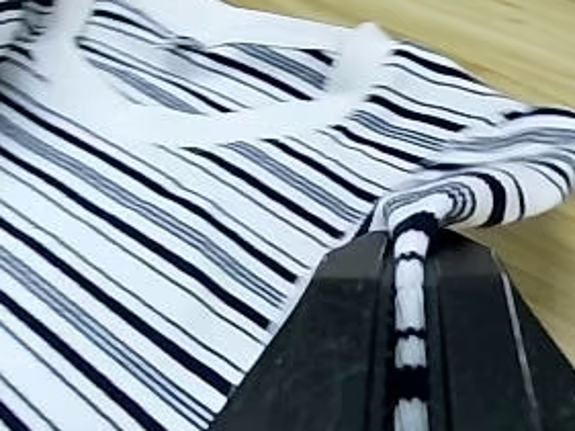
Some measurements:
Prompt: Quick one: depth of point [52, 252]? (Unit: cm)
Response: Approximately 19.6cm.

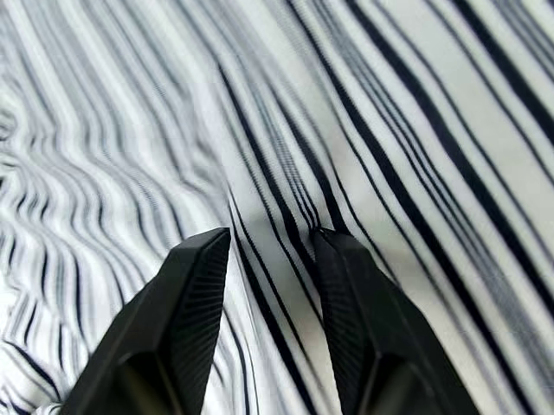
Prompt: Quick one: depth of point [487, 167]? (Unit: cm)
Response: Approximately 8.1cm.

